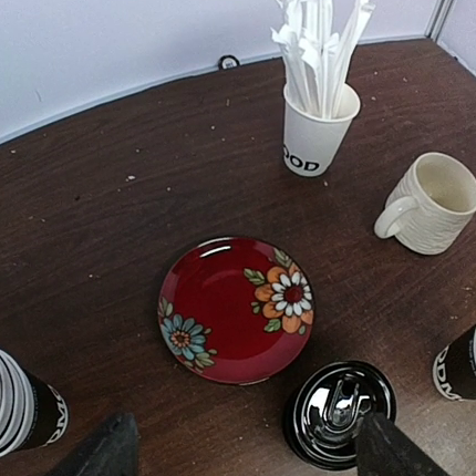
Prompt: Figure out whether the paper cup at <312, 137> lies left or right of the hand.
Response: right

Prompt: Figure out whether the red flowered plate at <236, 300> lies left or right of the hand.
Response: left

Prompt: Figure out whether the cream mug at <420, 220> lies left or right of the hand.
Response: right

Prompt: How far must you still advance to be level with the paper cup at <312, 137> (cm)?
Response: 35.6 centimeters

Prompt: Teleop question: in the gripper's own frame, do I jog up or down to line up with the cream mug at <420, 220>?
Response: down

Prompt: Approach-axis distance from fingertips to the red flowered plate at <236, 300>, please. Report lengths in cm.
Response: 25.9 centimeters

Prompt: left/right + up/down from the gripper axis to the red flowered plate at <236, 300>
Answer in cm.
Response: 1.2 centimeters left; 12.5 centimeters down

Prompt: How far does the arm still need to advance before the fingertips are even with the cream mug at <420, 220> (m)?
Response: 0.301 meters

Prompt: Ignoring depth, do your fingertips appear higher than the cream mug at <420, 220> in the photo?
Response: no

